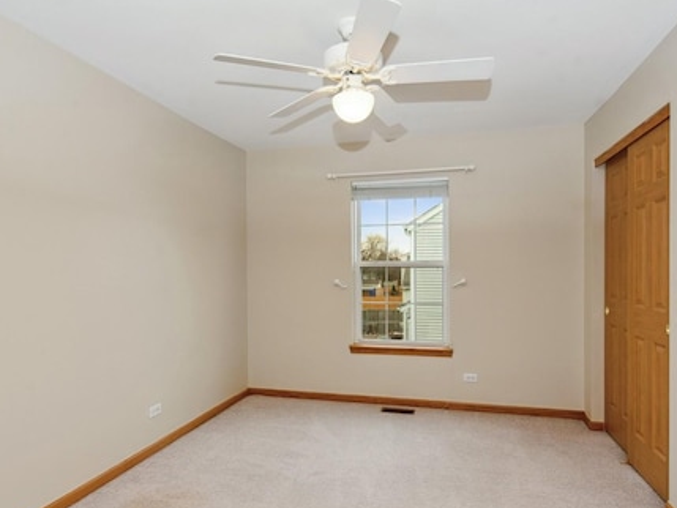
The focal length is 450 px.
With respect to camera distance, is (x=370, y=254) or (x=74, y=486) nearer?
(x=74, y=486)

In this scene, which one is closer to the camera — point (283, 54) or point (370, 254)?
point (283, 54)

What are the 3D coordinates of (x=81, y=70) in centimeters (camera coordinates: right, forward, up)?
(-144, 256, 102)

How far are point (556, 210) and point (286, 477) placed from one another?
299 cm

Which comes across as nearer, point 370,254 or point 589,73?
point 589,73

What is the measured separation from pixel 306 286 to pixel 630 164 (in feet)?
9.12

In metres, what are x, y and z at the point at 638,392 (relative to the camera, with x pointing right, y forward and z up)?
(1.88, 2.75, -0.87)

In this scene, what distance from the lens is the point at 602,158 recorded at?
3.28 m

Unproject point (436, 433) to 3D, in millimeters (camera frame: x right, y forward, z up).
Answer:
(760, 3392, -1392)

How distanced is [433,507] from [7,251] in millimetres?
2492

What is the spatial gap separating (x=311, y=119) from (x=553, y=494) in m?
3.00

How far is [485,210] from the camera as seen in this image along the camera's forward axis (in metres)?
3.95

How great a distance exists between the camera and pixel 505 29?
2.28 m

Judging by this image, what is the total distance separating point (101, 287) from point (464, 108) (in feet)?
9.11

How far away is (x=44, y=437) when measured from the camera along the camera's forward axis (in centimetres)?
227

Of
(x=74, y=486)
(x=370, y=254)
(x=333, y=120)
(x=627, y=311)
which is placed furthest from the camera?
(x=370, y=254)

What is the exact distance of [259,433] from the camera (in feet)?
11.2

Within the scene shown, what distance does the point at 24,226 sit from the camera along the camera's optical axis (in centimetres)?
220

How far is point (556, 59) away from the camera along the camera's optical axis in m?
2.60

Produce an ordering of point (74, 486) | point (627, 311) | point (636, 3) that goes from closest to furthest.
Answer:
point (636, 3)
point (74, 486)
point (627, 311)

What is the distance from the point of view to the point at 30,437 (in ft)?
7.19

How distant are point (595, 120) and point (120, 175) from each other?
344 cm

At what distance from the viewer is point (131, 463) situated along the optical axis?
2845 mm
